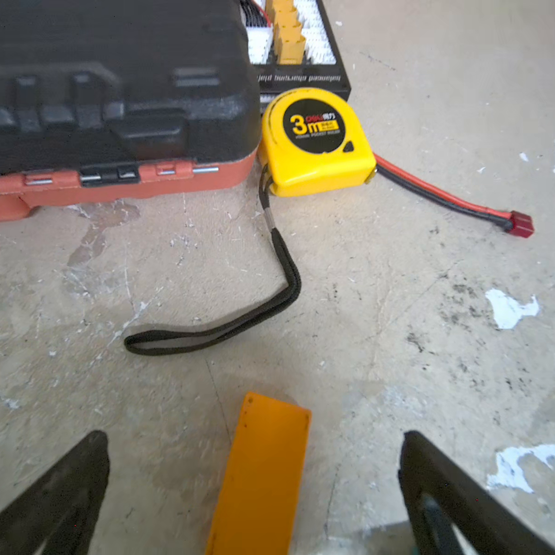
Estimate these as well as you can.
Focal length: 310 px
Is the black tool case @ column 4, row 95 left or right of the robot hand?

left

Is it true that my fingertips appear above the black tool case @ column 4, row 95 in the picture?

no

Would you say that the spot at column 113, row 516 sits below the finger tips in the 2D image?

yes

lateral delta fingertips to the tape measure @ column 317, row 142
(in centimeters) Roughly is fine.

right 4 centimeters

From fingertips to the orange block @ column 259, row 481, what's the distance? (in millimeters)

roughly 32 millimeters

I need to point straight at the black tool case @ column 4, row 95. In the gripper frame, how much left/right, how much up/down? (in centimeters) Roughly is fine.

left 9 centimeters / up 9 centimeters

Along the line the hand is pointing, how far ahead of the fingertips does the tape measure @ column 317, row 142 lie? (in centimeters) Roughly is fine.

roughly 12 centimeters

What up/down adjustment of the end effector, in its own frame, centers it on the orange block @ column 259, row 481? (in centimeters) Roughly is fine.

down 3 centimeters

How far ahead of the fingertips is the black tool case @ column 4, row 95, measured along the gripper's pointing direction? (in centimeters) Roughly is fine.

roughly 7 centimeters

